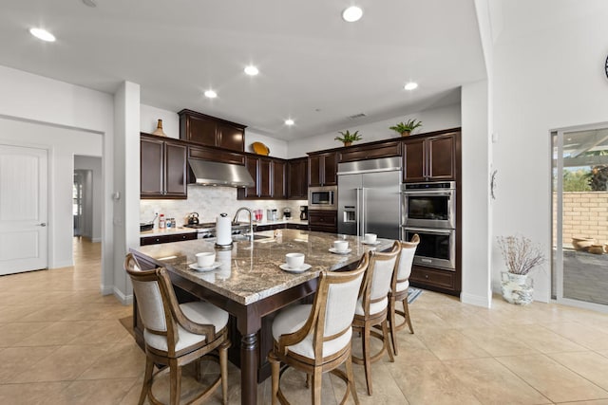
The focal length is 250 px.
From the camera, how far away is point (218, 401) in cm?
165

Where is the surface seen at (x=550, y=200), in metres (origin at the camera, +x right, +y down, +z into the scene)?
(3.21, -0.02, 3.27)

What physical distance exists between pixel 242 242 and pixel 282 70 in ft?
6.45

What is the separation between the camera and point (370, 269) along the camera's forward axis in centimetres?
160

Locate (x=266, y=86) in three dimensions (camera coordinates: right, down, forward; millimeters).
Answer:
(-488, -1507, 3268)

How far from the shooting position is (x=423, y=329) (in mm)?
2586

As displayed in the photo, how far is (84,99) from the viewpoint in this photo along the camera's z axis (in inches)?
128

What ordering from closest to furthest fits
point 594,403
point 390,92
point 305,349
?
point 305,349 < point 594,403 < point 390,92

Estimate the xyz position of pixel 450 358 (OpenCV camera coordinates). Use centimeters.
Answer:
(124, 131, 212)

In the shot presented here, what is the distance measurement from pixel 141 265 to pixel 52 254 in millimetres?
4262

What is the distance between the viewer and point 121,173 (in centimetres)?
320

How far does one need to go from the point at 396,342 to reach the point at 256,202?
414 cm

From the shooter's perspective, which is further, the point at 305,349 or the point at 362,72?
the point at 362,72

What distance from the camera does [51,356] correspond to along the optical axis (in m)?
2.12

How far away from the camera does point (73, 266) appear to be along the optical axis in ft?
16.1

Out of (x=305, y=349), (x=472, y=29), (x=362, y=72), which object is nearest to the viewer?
(x=305, y=349)

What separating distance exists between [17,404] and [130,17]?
2.86 meters

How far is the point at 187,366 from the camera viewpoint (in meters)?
1.99

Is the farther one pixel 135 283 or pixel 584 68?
pixel 584 68

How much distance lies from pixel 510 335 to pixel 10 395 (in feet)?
13.5

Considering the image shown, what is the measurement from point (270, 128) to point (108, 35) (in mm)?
3093

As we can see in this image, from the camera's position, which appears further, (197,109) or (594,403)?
(197,109)

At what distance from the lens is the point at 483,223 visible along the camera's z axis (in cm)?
315
